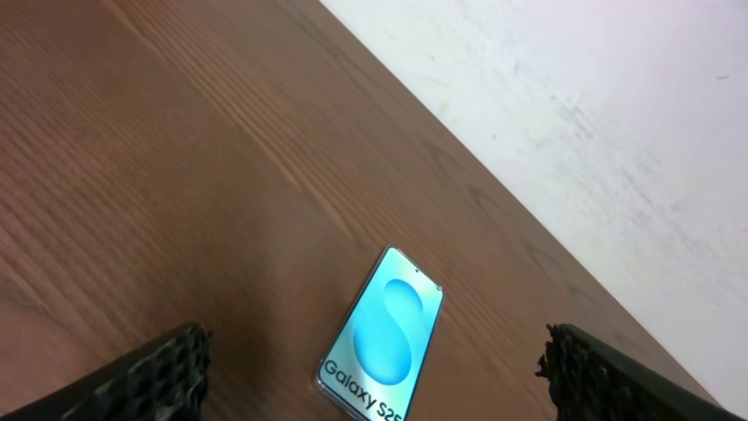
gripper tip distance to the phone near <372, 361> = 0.177 m
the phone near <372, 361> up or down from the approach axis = down
